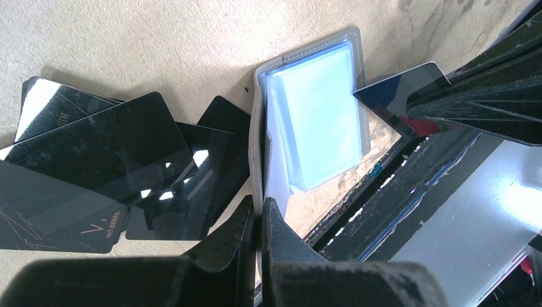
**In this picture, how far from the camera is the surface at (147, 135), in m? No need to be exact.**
Approximately 0.14m.

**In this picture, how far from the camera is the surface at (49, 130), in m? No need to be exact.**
Approximately 0.12m.

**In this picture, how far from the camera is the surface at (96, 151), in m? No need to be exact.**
Approximately 0.14m.

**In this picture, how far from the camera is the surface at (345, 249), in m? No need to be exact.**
Approximately 0.29m.

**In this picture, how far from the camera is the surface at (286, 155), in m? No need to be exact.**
Approximately 0.19m.

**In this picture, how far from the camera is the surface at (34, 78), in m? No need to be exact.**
Approximately 0.12m.

